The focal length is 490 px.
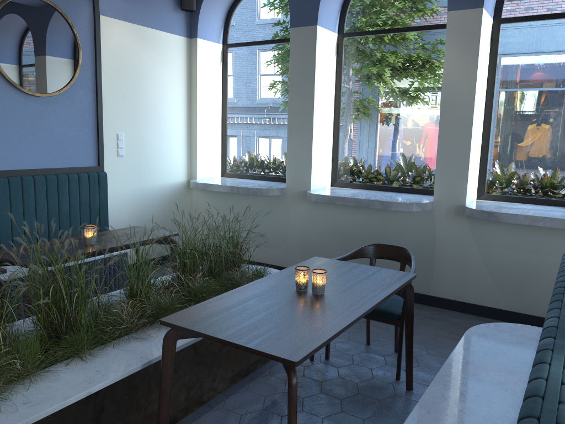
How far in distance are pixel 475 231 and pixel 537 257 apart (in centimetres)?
53

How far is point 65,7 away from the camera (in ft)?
14.7

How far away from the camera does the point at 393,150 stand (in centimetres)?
521

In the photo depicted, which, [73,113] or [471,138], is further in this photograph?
[73,113]

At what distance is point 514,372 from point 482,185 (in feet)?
8.86

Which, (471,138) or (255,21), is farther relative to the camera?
(255,21)

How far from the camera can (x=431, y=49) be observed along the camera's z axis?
16.0 ft

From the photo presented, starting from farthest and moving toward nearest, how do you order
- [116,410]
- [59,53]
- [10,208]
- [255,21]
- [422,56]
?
[255,21]
[422,56]
[59,53]
[10,208]
[116,410]

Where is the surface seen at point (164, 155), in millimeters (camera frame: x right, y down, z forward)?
(-1381, -660, 5708)

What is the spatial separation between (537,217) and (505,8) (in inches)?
79.8

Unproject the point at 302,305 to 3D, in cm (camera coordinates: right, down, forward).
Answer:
(10, 45, 237)

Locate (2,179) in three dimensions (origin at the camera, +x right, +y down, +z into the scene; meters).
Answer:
(-2.34, -0.27, 4.10)

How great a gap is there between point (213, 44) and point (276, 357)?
5.05 meters

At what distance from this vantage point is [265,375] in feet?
10.6

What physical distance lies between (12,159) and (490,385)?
13.2 ft

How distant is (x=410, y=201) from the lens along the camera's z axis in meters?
4.47

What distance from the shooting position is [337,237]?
5125mm

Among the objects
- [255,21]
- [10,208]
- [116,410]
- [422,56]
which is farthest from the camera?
[255,21]

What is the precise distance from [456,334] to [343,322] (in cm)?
223

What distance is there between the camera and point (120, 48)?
16.5 ft

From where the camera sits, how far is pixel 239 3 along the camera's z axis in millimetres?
6019

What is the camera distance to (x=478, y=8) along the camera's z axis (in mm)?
4158

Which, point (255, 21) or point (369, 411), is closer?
point (369, 411)
